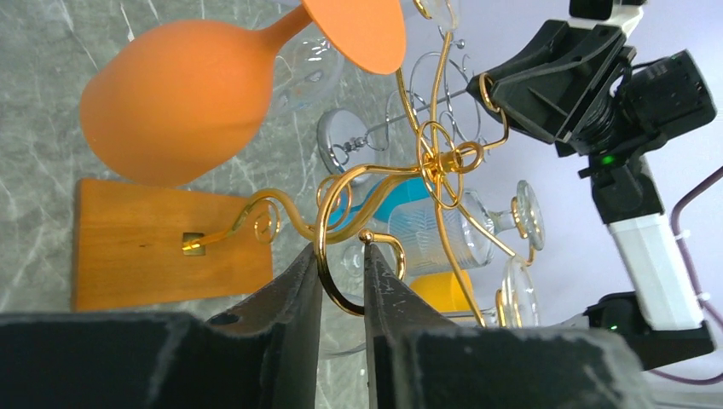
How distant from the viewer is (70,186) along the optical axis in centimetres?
34.2

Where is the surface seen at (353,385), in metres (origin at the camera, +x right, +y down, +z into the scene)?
(-0.011, 0.284, 0.581)

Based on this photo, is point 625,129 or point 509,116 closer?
point 509,116

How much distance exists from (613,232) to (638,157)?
9.2cm

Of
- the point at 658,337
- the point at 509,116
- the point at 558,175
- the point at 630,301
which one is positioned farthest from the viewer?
the point at 558,175

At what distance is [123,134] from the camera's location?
0.19 m

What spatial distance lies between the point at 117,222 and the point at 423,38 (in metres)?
0.78

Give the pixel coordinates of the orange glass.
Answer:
(179, 102)

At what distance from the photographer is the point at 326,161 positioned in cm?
63.6

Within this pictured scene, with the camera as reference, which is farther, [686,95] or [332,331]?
[332,331]

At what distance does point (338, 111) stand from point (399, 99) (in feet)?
0.94

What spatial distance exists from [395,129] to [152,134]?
71.6 cm

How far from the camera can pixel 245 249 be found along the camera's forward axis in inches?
17.92

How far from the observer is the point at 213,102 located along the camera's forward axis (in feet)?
0.58

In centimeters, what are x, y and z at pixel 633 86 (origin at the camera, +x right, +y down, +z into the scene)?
(25.6, -11.3, 34.1)

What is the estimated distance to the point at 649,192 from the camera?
0.39m

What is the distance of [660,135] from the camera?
35.0 centimetres

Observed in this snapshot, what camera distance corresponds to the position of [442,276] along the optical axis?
57.0 cm
